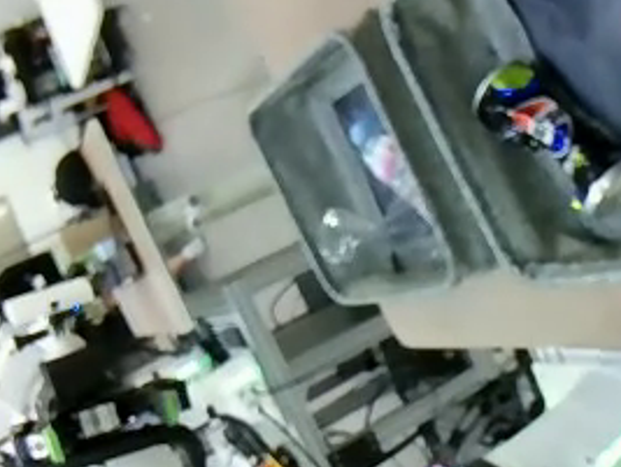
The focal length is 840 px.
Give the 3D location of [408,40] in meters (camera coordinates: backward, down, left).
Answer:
(-0.562, -0.130, -0.064)

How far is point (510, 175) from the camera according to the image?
0.58 m

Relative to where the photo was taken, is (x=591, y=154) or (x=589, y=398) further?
(x=589, y=398)

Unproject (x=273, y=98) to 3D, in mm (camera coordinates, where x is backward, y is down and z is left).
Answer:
(-859, -137, 39)

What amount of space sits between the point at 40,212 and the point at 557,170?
5.70 metres

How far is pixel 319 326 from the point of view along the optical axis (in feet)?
7.95

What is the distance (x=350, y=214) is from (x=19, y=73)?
5.25 meters

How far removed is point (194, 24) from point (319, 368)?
2.23 metres

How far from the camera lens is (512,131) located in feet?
1.79

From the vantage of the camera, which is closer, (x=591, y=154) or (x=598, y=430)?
(x=591, y=154)

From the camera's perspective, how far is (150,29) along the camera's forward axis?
4.59m

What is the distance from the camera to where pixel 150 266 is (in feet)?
7.26

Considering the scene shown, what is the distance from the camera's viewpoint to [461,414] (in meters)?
2.73

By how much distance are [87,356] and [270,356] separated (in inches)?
58.26

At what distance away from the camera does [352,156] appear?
2.893ft

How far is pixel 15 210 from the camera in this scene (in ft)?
19.07

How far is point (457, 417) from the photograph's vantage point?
271.7 cm

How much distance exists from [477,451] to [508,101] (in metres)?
2.39

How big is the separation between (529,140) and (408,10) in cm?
11.9

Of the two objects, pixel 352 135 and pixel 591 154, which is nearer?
pixel 591 154

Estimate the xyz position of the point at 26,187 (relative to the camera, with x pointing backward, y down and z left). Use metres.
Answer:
(-5.896, -0.347, 2.043)
